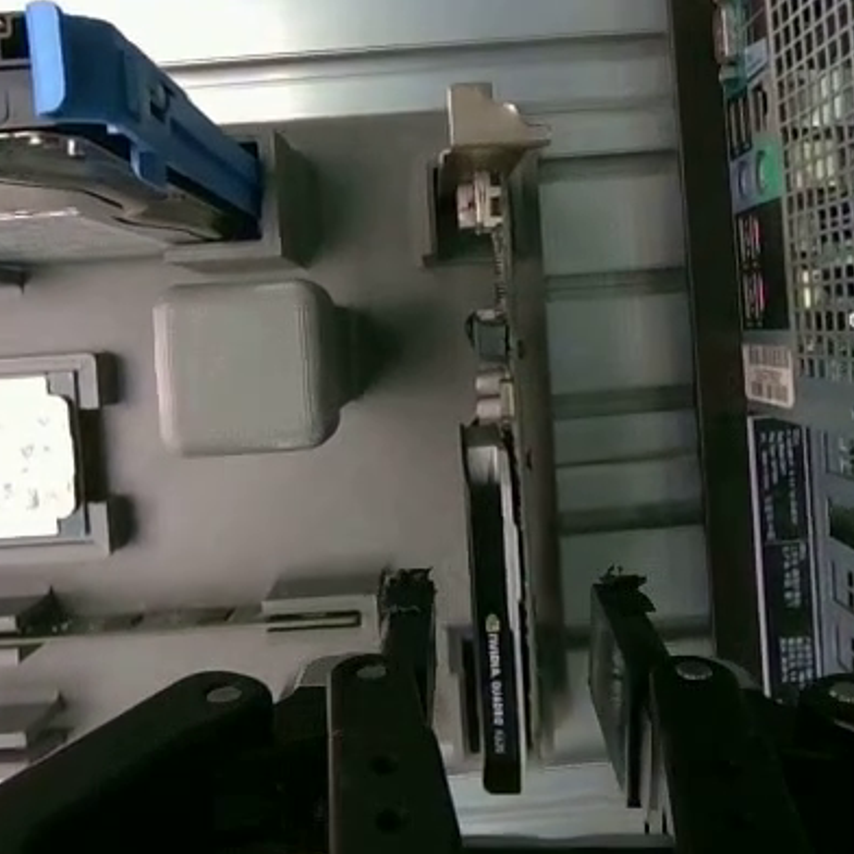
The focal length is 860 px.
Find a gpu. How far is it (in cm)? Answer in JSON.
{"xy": [502, 571], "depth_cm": 21.0}
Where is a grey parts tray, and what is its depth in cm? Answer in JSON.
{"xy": [360, 517], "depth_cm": 28.3}
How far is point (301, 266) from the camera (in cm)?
27.3
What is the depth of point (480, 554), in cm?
21.1
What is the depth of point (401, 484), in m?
0.283
